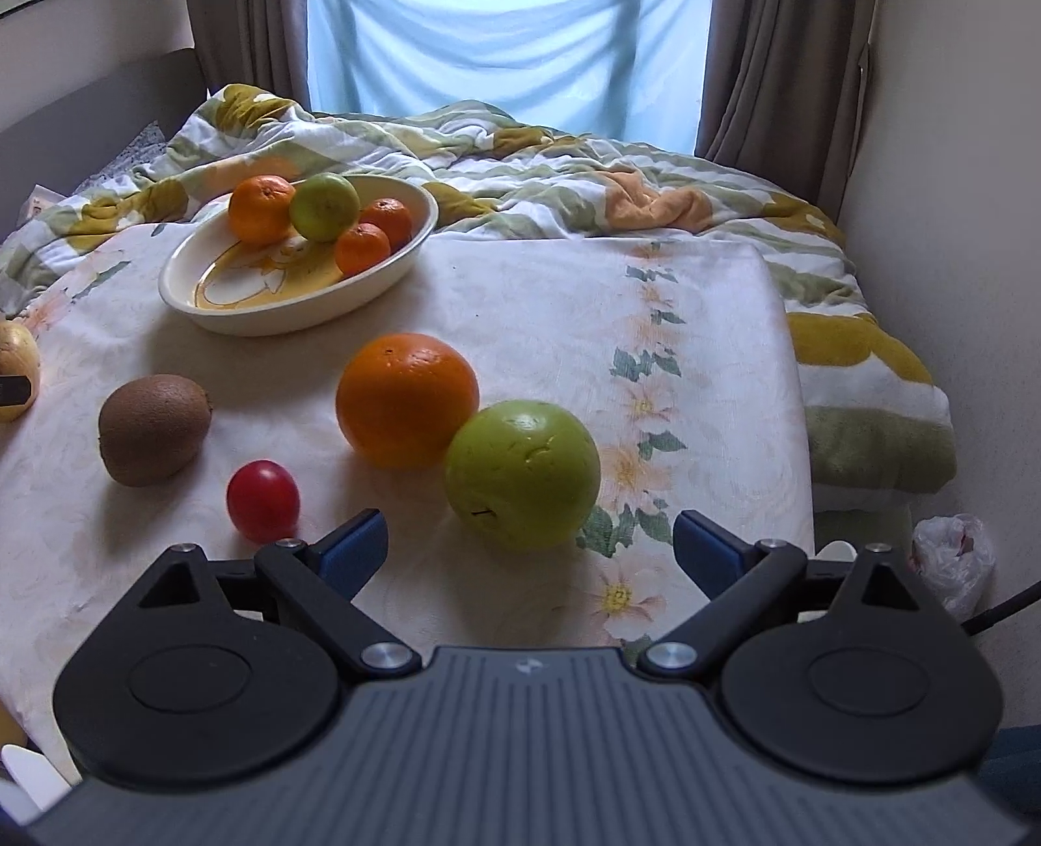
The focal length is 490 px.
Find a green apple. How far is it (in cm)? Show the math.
Position in the image: (522, 465)
Opposite edges: (456, 434), (591, 509)
Size in pixels = sqrt((591 - 456)^2 + (509 - 434)^2) = 154 px
Actual size ≈ 5.2 cm
Depth = focal length * actual size / size in pixels = 490 * 5.2 / 154 = 16.5 cm
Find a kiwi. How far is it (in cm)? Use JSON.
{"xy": [153, 424], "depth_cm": 16.3}
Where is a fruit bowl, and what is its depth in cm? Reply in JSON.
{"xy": [236, 289], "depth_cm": 27.9}
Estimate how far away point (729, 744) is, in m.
0.039
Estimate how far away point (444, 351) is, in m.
0.185
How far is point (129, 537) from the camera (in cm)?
15.7
